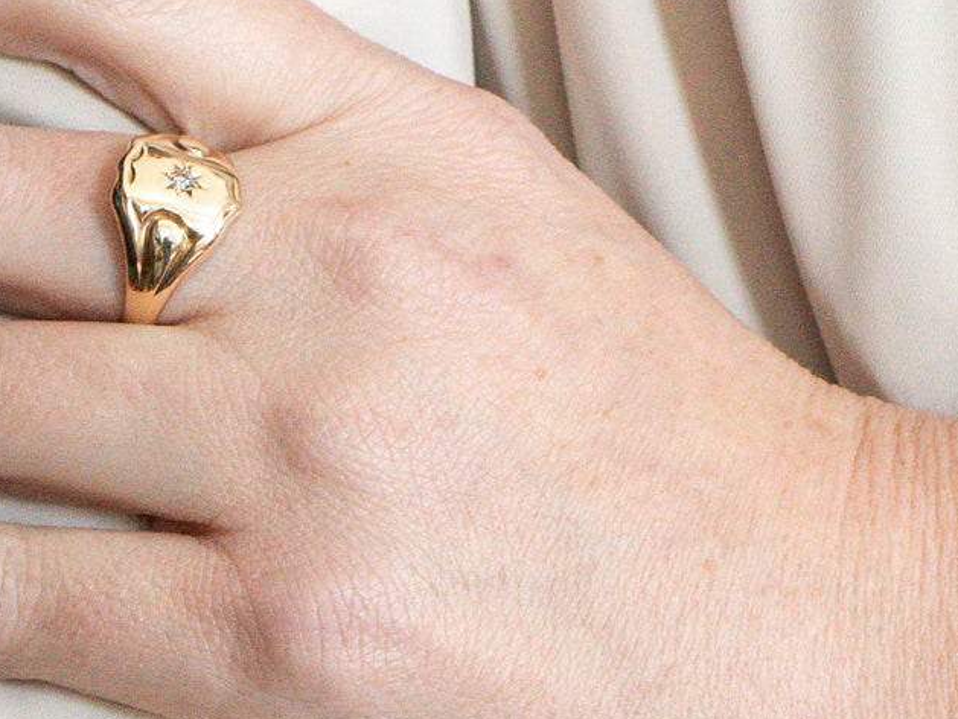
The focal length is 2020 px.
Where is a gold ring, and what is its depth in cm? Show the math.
Pixel: (169, 215)
Edge pixels: (137, 322), (191, 137)
Size in the image = sqrt((191 - 137)**2 + (322 - 137)**2) = 193 px
Real size ~ 2.0 cm
Depth = focal length * real size / size in the image = 2020 * 2.0 / 193 = 20.9 cm
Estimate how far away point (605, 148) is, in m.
0.25
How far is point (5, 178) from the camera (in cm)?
21.6
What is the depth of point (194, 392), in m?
0.21
